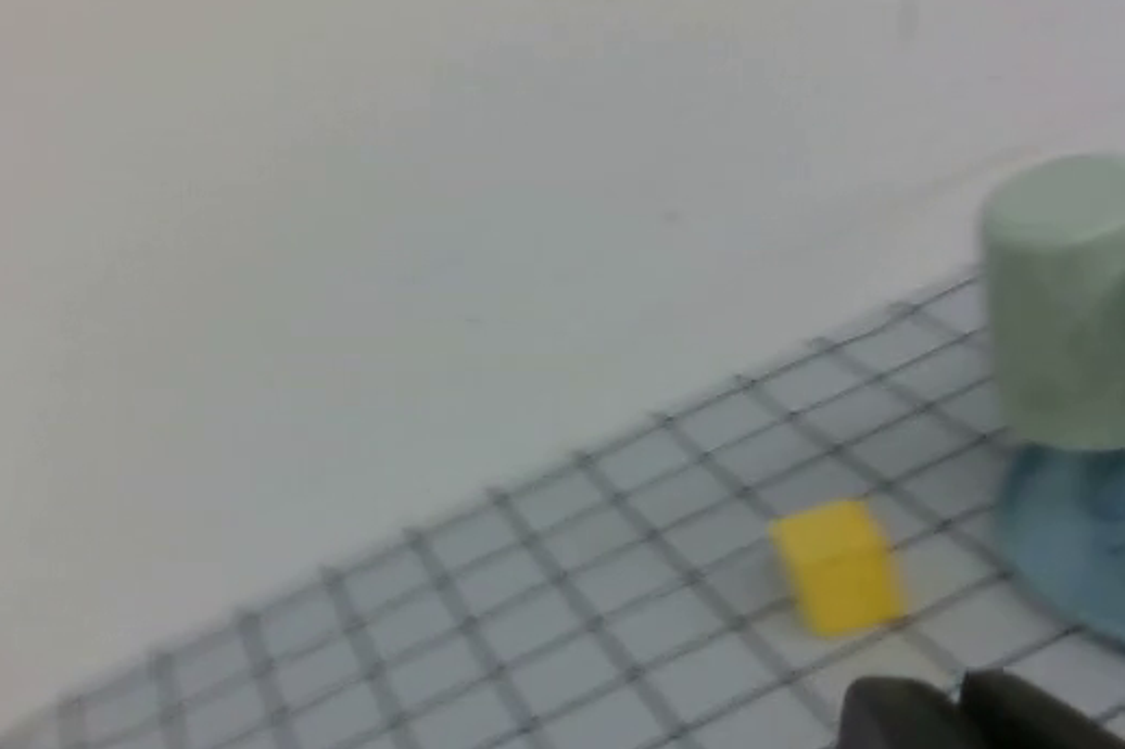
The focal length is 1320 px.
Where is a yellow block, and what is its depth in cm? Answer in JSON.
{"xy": [832, 548], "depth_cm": 52.4}
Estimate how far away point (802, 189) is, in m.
0.700
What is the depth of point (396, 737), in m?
0.577
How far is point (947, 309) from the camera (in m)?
0.728
